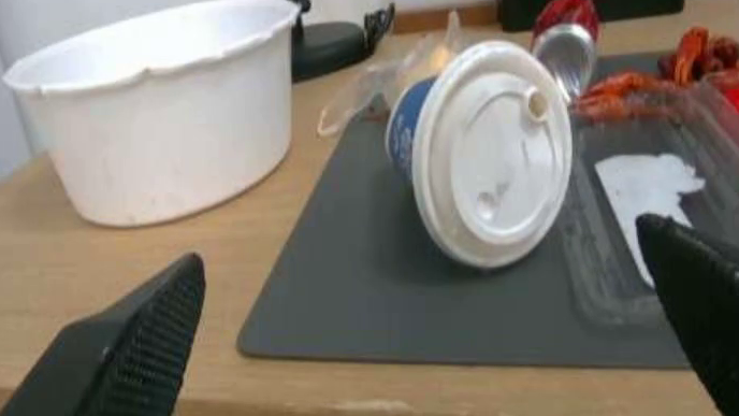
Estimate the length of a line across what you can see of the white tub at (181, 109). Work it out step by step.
Actual size ~ 18.5 cm
Opposite edges: (49, 149), (289, 77)
Size in the image = sqrt((289 - 49)**2 + (149 - 77)**2) = 251 px
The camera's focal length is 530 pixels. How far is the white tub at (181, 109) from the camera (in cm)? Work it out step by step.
Distance from the camera = focal length * actual size / size in the image = 530 * 18.5 / 251 = 39.1 cm
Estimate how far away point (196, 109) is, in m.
0.37
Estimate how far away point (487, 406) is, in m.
0.22
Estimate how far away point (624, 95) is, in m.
0.41
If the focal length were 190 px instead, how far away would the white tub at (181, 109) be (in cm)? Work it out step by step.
Distance from the camera = focal length * actual size / size in the image = 190 * 18.5 / 251 = 14.0 cm
